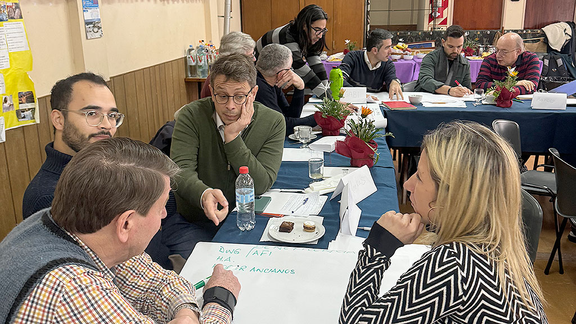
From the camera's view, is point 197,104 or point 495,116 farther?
point 495,116

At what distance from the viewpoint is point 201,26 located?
5.97 metres

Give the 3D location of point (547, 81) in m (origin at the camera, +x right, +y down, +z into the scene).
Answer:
(3.28, -1.02, 5.87)

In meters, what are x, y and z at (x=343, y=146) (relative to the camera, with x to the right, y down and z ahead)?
(0.31, -0.09, 2.55)

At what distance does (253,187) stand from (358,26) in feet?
22.0

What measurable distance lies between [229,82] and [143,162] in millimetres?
1215

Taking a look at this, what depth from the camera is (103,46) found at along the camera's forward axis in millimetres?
3631

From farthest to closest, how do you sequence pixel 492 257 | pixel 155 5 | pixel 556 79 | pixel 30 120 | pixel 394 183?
1. pixel 556 79
2. pixel 155 5
3. pixel 30 120
4. pixel 394 183
5. pixel 492 257

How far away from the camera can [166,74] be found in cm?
492

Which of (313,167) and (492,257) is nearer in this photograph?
(492,257)

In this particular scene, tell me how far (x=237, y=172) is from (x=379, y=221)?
3.36 feet

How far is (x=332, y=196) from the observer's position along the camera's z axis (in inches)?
78.2

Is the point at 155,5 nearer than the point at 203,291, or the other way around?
the point at 203,291

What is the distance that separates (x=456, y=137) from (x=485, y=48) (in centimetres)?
740

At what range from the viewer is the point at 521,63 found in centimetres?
462

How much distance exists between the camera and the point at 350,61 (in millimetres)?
4887

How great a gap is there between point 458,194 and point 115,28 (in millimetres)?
3559

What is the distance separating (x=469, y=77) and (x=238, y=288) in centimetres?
456

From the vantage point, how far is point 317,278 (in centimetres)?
140

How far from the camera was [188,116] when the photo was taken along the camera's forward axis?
2234mm

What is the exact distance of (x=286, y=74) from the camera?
3.21 metres

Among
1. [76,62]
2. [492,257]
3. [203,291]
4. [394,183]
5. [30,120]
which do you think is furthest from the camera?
[76,62]

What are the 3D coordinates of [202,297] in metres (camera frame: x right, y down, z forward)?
(-0.24, 0.39, 1.33)
